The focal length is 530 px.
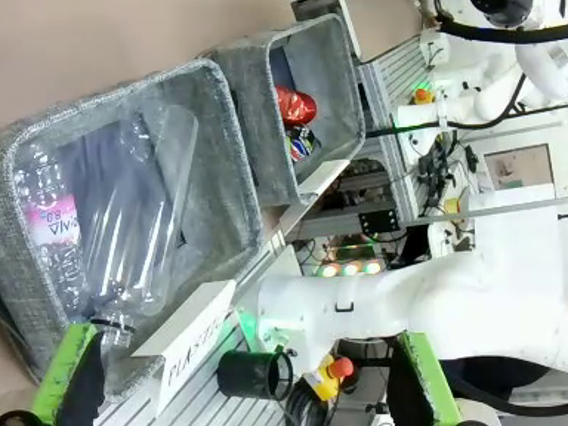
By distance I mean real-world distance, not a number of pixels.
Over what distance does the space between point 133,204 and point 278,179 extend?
0.19 metres

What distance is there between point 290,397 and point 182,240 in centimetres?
53.0

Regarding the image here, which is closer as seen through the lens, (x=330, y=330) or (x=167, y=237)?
(x=167, y=237)

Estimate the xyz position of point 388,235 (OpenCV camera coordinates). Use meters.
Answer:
(0.409, 0.087, 2.059)

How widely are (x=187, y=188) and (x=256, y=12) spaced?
40.5 centimetres

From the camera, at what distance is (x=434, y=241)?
1979mm

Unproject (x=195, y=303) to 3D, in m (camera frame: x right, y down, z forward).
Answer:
(-0.084, 0.088, 0.505)

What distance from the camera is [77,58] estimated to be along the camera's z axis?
1.636 ft

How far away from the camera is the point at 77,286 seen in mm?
462

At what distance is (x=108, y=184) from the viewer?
50.9cm

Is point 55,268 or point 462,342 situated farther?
point 462,342

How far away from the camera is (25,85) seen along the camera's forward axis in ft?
1.43

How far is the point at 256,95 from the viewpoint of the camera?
0.63 meters

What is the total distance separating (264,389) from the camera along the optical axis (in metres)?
0.83

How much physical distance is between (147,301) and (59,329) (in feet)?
0.65

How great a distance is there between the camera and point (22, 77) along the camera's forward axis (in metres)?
0.43

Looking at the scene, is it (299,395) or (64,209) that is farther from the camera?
(299,395)

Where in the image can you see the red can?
[296, 105]
